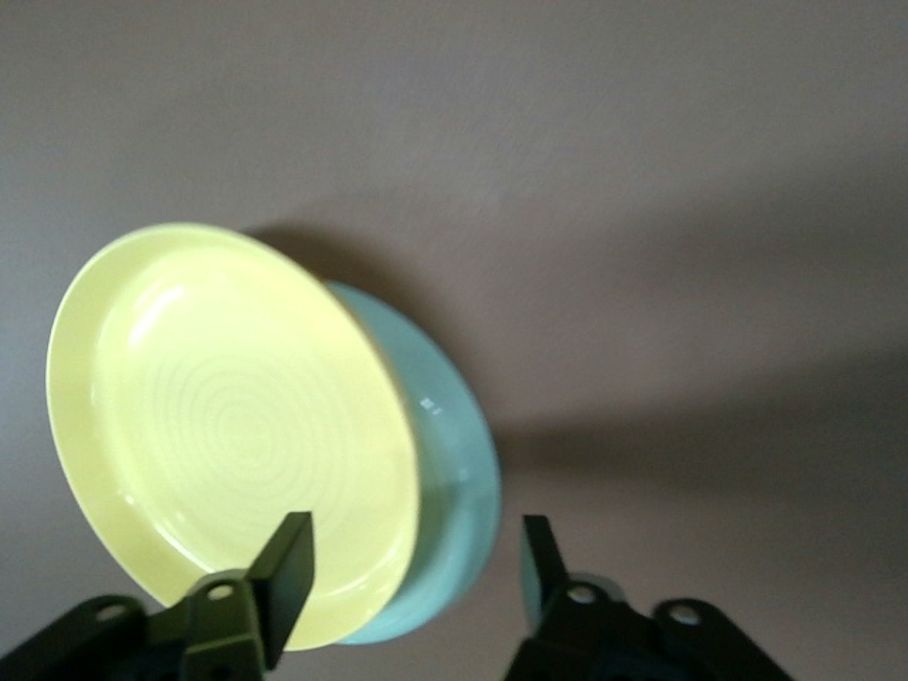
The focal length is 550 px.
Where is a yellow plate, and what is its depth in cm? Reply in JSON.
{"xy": [222, 400], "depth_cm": 24.6}
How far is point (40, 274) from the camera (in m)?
0.282
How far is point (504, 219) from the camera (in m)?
0.197
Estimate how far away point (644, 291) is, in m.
0.187
